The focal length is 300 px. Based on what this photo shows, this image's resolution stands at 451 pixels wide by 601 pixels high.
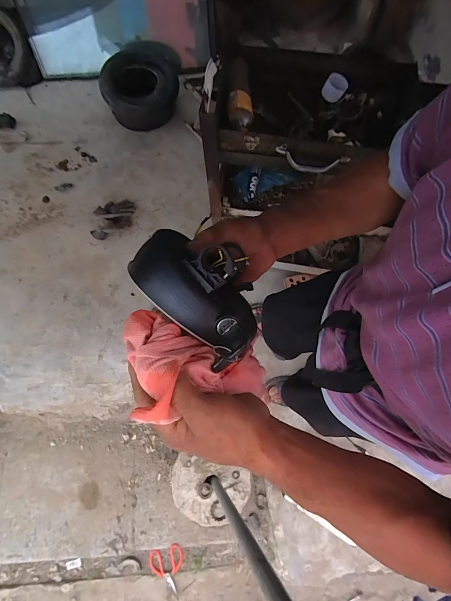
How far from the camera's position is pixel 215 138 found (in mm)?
736

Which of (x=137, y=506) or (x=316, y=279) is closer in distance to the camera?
(x=316, y=279)

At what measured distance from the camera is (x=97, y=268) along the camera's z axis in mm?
1420

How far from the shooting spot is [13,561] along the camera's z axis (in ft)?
4.22

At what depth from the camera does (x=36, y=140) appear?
1646 mm

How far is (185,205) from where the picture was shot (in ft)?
4.89

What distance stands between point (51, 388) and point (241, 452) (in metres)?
1.35

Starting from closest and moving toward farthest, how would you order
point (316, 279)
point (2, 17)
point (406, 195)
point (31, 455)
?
point (406, 195) < point (316, 279) < point (31, 455) < point (2, 17)

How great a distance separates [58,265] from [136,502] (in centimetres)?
117.3

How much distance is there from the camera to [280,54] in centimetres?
79.1

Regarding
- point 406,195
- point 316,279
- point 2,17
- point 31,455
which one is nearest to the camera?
point 406,195

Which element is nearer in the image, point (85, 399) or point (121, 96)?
point (85, 399)

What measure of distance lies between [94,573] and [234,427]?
161.9 centimetres

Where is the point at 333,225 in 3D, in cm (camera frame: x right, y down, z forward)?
(14.2, -9.9, 39.3)

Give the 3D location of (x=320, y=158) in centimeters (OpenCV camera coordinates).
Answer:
(23.0, -34.2, 71.8)

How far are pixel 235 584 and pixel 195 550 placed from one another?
212mm

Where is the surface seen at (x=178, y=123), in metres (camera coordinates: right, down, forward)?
(-0.262, -0.982, 1.651)

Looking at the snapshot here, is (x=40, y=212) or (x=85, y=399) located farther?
(x=40, y=212)

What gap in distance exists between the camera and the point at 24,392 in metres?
1.30

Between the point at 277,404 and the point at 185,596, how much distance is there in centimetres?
88.4

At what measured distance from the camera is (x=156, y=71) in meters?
1.69

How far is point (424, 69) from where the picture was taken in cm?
185.5

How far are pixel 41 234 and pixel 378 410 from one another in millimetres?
1629
